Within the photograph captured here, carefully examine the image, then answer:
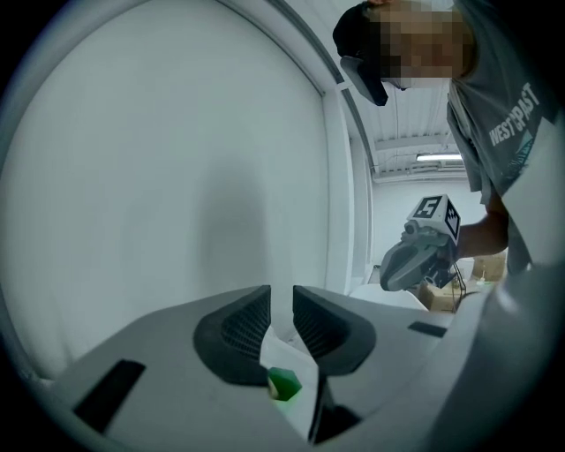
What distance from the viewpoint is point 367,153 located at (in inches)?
91.02

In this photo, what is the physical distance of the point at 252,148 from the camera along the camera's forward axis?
0.46 m

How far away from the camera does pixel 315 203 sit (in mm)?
867

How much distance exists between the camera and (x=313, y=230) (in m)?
0.85

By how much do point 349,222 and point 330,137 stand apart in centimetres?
77.0

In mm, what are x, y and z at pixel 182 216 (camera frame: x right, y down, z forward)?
(-258, -23, 294)

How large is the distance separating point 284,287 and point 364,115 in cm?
223.5

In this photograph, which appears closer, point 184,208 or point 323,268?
point 184,208

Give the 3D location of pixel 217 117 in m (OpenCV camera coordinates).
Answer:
(-0.214, -0.353, 0.340)

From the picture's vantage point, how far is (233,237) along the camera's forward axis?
0.41 m

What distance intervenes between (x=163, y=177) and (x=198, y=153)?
120 millimetres

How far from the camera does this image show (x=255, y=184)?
48.2 cm

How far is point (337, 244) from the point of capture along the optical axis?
3.272 ft

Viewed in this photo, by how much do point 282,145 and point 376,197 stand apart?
409.0cm

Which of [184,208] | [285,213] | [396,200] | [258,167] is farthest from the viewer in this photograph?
[396,200]

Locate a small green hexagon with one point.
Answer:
(283, 385)

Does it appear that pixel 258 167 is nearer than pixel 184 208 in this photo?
No

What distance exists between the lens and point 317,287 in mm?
922
